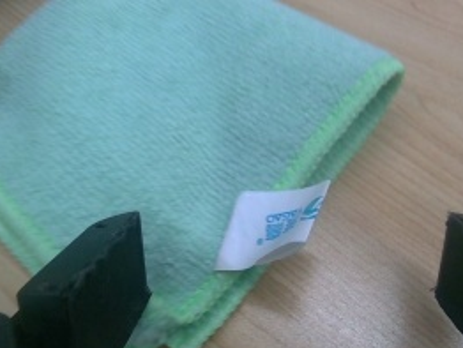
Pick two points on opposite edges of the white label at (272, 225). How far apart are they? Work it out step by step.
True size ≈ 1.5 cm
Endpoints: (268, 192), (277, 258)
Apparent size = √((277 − 268)² + (258 − 192)²) = 67 px
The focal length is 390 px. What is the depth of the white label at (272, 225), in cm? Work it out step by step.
Depth = focal length × true size ÷ apparent size = 390 × 1.5 ÷ 67 = 8.7 cm
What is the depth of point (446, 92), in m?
0.14
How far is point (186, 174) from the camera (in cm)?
10.0
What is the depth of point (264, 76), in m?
0.10
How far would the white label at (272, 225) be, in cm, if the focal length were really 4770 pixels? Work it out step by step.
Depth = focal length × true size ÷ apparent size = 4770 × 1.5 ÷ 67 = 106.8 cm
